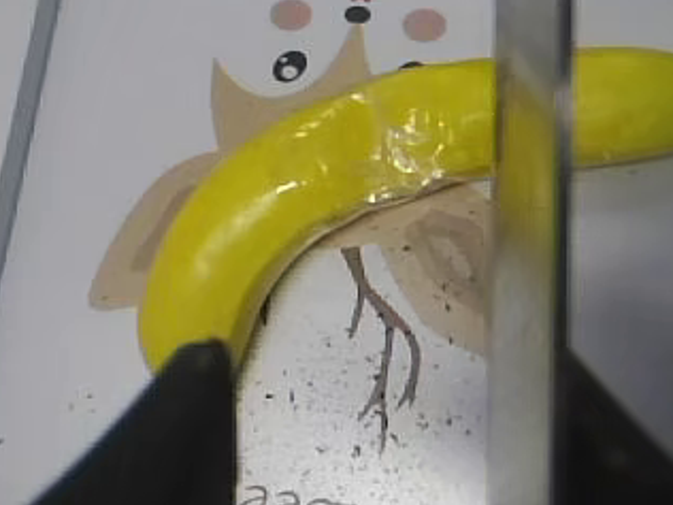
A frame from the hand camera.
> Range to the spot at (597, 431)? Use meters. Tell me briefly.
The depth is 0.097 metres.
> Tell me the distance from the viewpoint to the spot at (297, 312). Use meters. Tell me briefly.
It's 0.309 metres away.
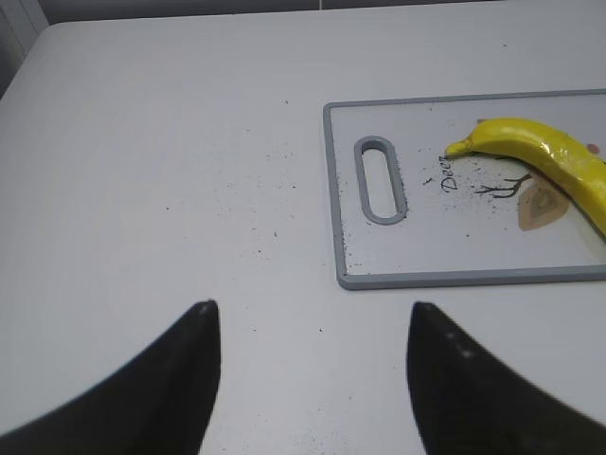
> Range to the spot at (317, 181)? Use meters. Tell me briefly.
The depth is 0.444 metres.
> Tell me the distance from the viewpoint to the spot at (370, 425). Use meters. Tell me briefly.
It's 0.310 metres away.
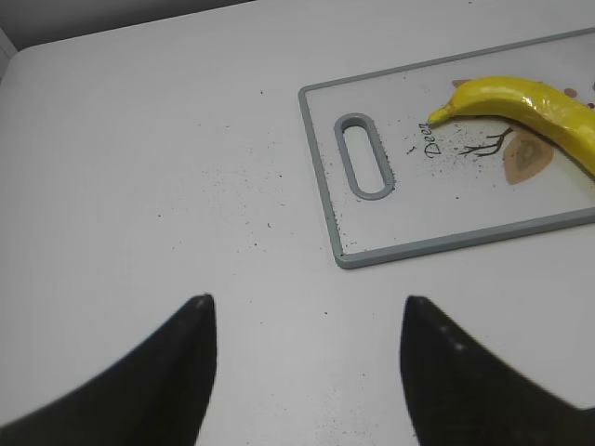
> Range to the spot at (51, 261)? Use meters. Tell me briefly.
The depth is 0.410 metres.
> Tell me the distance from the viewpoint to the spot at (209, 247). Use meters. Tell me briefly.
It's 0.397 metres away.
